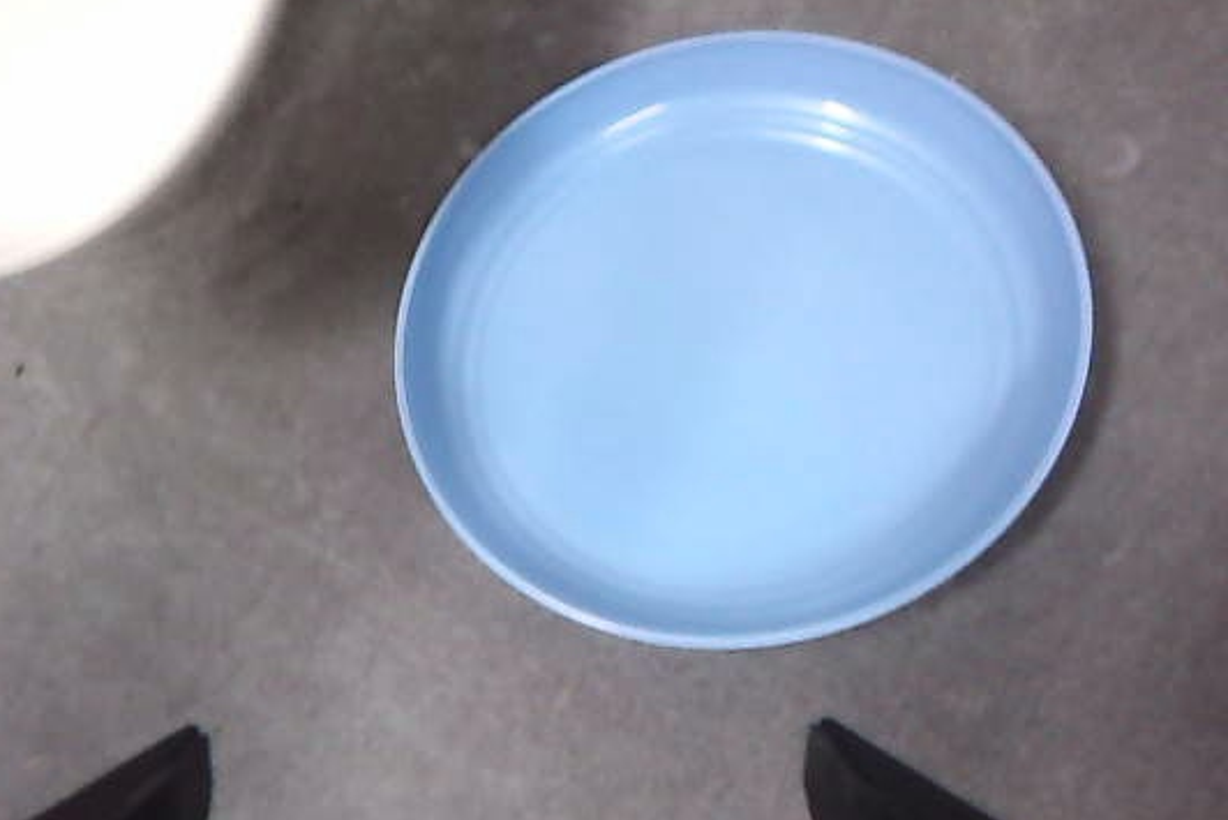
**Wider than 30 centimetres? I mean the blue plate.**
no

**What's the depth to the blue plate? Use centimetres.**
about 32.4 centimetres

